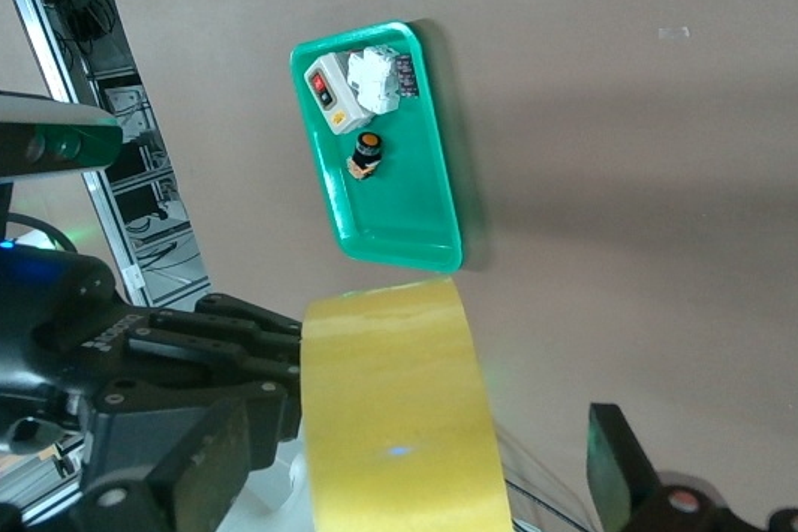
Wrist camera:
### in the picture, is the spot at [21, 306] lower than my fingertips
no

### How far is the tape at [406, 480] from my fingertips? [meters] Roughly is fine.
~0.03 meters

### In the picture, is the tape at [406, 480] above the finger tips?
no

